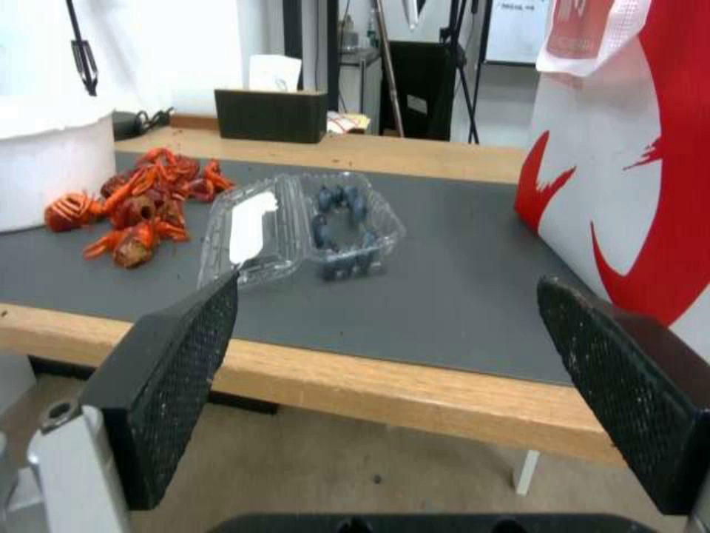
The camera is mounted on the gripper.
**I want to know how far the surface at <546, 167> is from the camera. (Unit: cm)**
41.7 centimeters

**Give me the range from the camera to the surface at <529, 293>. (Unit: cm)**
35.7 centimeters

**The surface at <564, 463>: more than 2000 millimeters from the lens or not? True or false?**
false

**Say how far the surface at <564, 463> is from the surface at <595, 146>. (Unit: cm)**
111.3 centimeters

